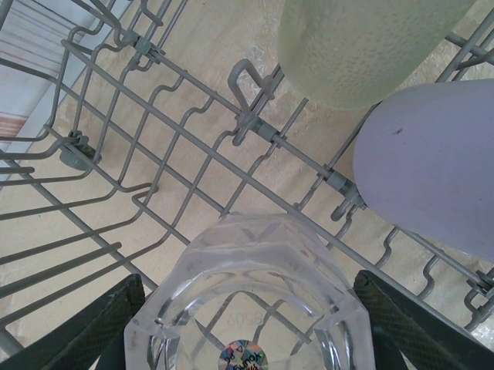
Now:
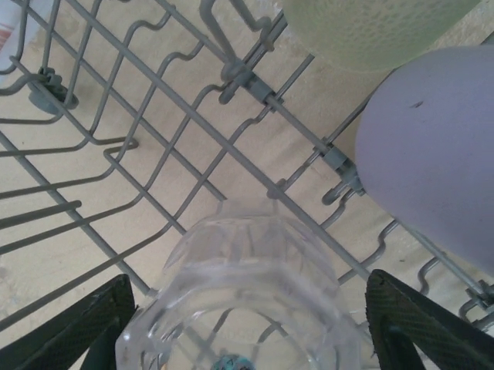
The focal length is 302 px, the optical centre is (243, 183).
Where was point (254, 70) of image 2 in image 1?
[260, 116]
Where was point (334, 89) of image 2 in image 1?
[328, 124]
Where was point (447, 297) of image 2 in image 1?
[452, 289]
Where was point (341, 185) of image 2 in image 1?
[345, 202]
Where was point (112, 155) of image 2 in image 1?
[139, 199]
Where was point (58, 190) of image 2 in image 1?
[91, 237]
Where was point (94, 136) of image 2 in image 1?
[122, 185]
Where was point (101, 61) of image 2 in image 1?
[126, 120]
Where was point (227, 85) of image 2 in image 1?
[238, 130]
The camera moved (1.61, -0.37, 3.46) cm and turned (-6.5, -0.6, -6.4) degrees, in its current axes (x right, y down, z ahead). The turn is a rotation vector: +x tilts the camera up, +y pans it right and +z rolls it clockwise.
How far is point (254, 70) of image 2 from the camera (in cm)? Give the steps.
In image 1: (260, 116)
Lens distortion: small
With the camera's turn undone = (260, 116) rotated by (6.5, 0.6, 6.4) degrees = (273, 82)
Disparity in x = 273 - 254 = 19 px
Pixels from centre = 273 - 243 = 30 px
Depth = (focal length * move right - pixels from centre * move ahead) / disparity = (302 * 1.61 - 30 * 3.46) / 19 = (486.22 - 103.8) / 19 = 382.42 / 19 = 20.1 cm
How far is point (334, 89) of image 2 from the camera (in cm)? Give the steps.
In image 1: (328, 124)
Lens distortion: small
With the camera's turn undone = (328, 124) rotated by (6.5, 0.6, 6.4) degrees = (342, 98)
Disparity in y = 98 - 89 = 9 px, too small to triangulate
Estimated depth ≈ 19.4 cm
